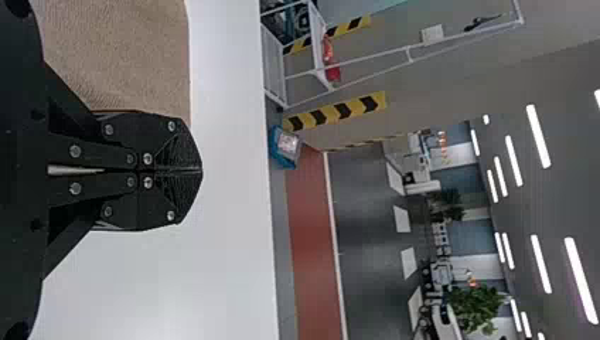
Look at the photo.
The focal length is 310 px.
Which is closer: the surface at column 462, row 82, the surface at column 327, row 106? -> Between the surface at column 462, row 82 and the surface at column 327, row 106, the lens is nearest to the surface at column 462, row 82.
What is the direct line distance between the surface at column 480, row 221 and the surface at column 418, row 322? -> Going straight from the surface at column 480, row 221 to the surface at column 418, row 322 covers 6.92 metres.
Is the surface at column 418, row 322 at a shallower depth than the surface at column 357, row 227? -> no
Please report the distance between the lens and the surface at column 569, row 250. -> From the look of it, the surface at column 569, row 250 is 4.79 metres from the camera.
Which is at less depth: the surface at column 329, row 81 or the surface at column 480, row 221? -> Out of the surface at column 329, row 81 and the surface at column 480, row 221, closest to the camera is the surface at column 329, row 81.
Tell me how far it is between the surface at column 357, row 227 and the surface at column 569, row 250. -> The distance separating the surface at column 357, row 227 and the surface at column 569, row 250 is roughly 3.67 metres.
